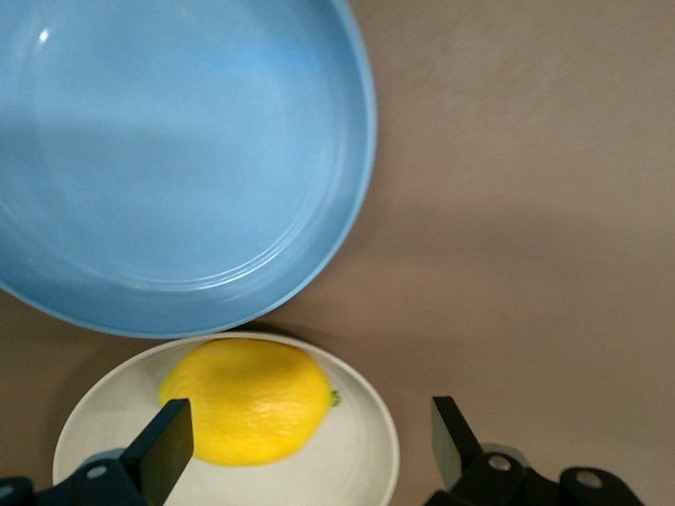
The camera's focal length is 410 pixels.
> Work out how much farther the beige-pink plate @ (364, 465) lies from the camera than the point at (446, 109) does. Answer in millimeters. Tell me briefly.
Depth-wise, the beige-pink plate @ (364, 465) exceeds the point at (446, 109) by 44 mm.
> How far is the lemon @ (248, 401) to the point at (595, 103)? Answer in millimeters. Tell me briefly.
The point at (595, 103) lies at a distance from the lemon @ (248, 401) of about 239 mm.
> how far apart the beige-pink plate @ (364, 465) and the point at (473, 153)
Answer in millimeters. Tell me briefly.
The straight-line distance between the beige-pink plate @ (364, 465) and the point at (473, 153) is 197 mm.
